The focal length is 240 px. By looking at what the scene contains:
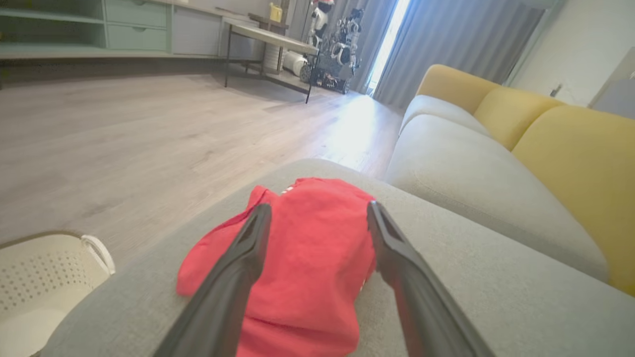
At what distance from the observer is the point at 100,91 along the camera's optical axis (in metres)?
1.29

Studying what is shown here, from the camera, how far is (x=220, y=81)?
2.05 metres

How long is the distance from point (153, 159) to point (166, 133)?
239 mm

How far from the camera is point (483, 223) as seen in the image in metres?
0.59

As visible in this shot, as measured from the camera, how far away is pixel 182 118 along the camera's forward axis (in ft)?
4.25

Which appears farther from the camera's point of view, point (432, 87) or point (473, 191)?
point (432, 87)

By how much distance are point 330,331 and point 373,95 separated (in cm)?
381.2

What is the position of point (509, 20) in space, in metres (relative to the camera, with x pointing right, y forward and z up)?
(2.261, 2.704, 1.993)

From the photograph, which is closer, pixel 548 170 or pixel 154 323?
pixel 154 323

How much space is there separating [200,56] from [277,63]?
1242 mm

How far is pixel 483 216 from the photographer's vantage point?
58.5 cm

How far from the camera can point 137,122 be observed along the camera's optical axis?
1.14 m

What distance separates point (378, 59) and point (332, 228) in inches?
149.24

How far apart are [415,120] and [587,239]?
0.92 metres

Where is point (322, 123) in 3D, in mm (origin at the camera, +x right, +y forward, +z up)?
(37, 1882, 510)

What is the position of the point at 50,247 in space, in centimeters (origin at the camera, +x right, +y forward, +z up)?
(-51.4, 43.8, -11.3)

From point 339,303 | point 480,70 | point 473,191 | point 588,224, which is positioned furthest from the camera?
point 480,70

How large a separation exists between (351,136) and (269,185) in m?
1.55

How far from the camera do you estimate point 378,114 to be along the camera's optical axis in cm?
273.4

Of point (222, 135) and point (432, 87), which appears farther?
point (432, 87)

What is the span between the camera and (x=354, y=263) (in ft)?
0.66

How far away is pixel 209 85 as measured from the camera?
75.02 inches

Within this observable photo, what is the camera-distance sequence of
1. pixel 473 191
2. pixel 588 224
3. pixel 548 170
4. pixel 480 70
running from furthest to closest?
pixel 480 70 > pixel 548 170 > pixel 588 224 > pixel 473 191
